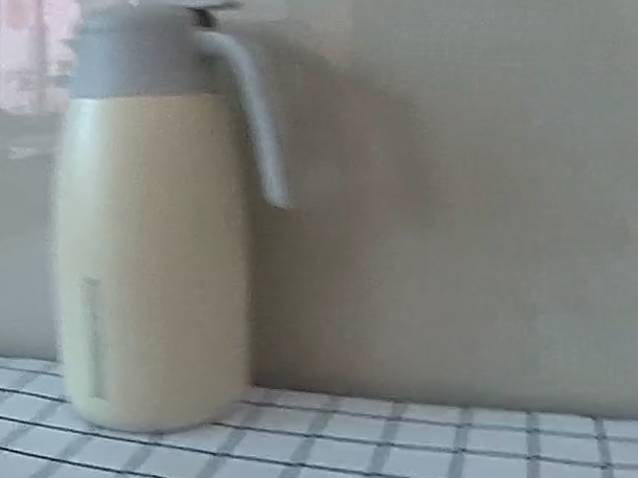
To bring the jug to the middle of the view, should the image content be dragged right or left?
Right.
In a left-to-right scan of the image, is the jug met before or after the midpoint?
Before.
